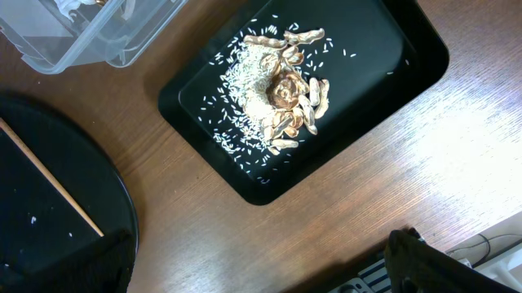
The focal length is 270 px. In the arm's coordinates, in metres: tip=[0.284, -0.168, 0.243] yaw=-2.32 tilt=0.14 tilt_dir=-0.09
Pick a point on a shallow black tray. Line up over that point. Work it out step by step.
Shallow black tray: pixel (383, 31)
Where the gripper would land: (277, 113)
Error right in the image ≈ 0.114 m
Error up in the image ≈ 0.094 m
Image right, in the arm's axes = (cos(yaw), sin(yaw)) = (cos(-2.32), sin(-2.32)) = (-0.681, -0.732)
Image up, in the arm's axes = (-sin(yaw), cos(yaw)) = (0.732, -0.681)
Move = error right * image right + error up * image up = 0.114 * (-0.681, -0.732) + 0.094 * (0.732, -0.681) = (-0.009, -0.147) m
New position = tip + move = (0.284, -0.168) + (-0.009, -0.147) = (0.275, -0.315) m
Distance to move = sqrt((-0.009)^2 + (-0.147)^2) = 0.147 m
Already lined up (within 0.02 m)? 0.147 >= 0.02, so no
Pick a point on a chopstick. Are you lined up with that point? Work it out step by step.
Chopstick: pixel (82, 214)
Where the gripper would land: (277, 113)
Error right in the image ≈ -0.298 m
Error up in the image ≈ -0.168 m
Image right, in the arm's axes = (cos(yaw), sin(yaw)) = (cos(-2.32), sin(-2.32)) = (-0.681, -0.732)
Image up, in the arm's axes = (-sin(yaw), cos(yaw)) = (0.732, -0.681)
Move = error right * image right + error up * image up = -0.298 * (-0.681, -0.732) + (-0.168) * (0.732, -0.681) = (0.080, 0.333) m
New position = tip + move = (0.284, -0.168) + (0.080, 0.333) = (0.364, 0.165) m
Distance to move = sqrt(0.080^2 + 0.333^2) = 0.342 m
Lined up (within 0.02 m)? 0.342 >= 0.02, so no
